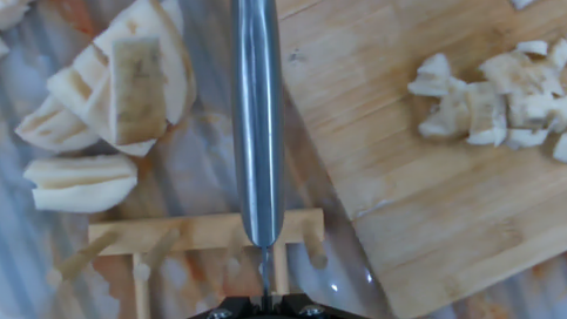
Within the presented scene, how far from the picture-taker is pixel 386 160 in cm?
35.4

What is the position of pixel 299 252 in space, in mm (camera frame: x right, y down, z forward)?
(11, 65, 371)

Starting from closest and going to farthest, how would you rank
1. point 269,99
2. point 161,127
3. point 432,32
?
point 269,99 → point 161,127 → point 432,32

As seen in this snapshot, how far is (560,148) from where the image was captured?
0.35 m

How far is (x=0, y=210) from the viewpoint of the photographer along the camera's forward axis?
36.4cm

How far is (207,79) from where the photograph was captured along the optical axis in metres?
0.37

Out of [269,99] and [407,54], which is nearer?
[269,99]

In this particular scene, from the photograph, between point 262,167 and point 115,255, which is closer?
point 262,167

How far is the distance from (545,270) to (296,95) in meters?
0.21

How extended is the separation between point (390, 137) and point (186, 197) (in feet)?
0.48

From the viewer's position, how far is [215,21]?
1.196ft

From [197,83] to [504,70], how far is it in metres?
0.20

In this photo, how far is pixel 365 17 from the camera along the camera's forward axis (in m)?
0.35

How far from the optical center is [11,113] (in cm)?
36.2

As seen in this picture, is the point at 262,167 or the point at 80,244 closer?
the point at 262,167

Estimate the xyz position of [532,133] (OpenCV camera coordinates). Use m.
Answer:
(0.160, -0.017, 0.347)

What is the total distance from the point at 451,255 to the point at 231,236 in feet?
0.48

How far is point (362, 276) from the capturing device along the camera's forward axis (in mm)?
372

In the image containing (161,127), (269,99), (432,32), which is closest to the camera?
(269,99)

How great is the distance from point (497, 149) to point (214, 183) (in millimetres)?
191

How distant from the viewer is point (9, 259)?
1.199 feet

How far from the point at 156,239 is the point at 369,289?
0.496 ft

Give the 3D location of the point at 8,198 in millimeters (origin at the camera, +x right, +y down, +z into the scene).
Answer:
(-190, 27, 364)
